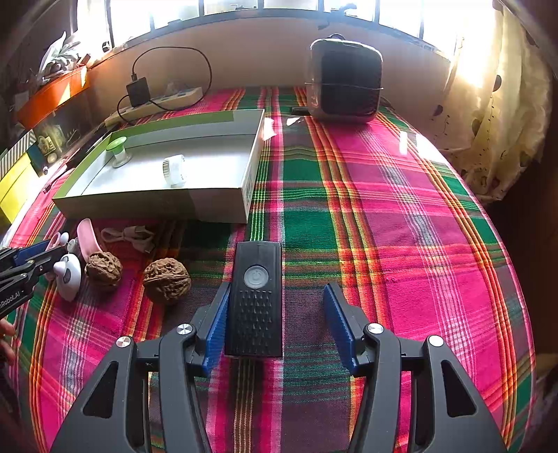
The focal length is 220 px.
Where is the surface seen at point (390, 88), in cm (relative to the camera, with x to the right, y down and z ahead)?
(30.2, -38.9, 41.6)

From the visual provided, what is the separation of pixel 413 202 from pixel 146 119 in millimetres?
487

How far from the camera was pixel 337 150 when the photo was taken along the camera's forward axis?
0.23 metres

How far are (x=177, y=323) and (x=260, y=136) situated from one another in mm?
177

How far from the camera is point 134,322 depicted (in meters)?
0.11

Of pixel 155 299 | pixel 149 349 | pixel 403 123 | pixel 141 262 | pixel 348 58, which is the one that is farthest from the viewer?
pixel 403 123

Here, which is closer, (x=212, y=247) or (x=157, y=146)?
(x=212, y=247)

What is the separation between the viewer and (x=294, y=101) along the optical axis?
35.5 cm

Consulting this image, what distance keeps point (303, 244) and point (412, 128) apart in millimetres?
362

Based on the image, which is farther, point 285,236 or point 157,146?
point 157,146

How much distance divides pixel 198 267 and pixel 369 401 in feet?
0.41

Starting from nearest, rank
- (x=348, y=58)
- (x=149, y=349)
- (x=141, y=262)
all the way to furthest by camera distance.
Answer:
(x=149, y=349)
(x=141, y=262)
(x=348, y=58)

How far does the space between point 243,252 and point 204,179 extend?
10.8cm

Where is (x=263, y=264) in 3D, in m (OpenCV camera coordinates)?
(-0.008, 0.016, 0.113)

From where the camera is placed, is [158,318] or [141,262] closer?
[158,318]

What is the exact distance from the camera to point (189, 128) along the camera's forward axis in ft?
0.77

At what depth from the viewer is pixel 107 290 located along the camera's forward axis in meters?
0.11

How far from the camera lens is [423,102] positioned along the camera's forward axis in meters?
0.43

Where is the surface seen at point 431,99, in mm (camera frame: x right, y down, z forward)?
(450, -394, 411)

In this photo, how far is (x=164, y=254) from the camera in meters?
0.14

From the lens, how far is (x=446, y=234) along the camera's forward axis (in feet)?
0.50

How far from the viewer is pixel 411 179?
0.20 metres

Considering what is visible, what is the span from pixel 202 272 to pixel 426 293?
156 mm
